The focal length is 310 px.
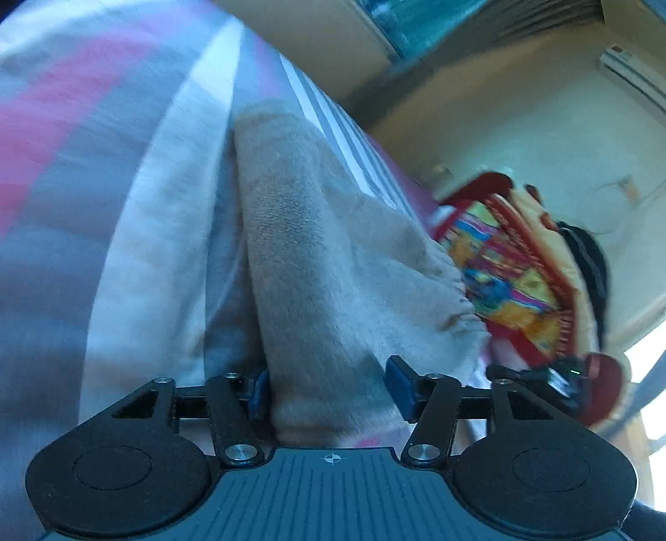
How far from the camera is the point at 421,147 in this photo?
197.5 cm

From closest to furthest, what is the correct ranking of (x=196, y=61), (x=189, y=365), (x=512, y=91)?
1. (x=189, y=365)
2. (x=196, y=61)
3. (x=512, y=91)

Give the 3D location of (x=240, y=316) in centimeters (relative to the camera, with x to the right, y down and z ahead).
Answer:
(-4.2, 1.3, 13.3)

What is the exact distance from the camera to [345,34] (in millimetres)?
1366

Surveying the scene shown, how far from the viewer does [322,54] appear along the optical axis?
4.705ft

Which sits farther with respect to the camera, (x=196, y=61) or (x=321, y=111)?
(x=321, y=111)

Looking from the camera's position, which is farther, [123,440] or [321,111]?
[321,111]

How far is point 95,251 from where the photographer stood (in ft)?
0.286

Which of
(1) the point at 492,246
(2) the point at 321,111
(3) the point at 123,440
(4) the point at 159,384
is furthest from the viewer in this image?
(1) the point at 492,246

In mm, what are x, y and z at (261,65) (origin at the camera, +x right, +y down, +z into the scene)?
(-135, -400, 446)

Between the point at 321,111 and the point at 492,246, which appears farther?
the point at 492,246

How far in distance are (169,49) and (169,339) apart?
0.938 feet

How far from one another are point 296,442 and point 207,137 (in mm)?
193

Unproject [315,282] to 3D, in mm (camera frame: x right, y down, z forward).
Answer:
(-9, -2, 132)

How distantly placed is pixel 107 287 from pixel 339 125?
0.725 meters

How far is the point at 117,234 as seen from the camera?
0.322ft

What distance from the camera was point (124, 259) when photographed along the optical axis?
3.83 inches

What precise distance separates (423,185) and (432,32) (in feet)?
3.773

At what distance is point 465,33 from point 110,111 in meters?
2.194

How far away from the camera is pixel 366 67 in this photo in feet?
5.197

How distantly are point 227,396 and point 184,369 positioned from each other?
0.029 meters

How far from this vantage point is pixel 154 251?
111 millimetres

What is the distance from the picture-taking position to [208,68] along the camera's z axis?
0.247 m
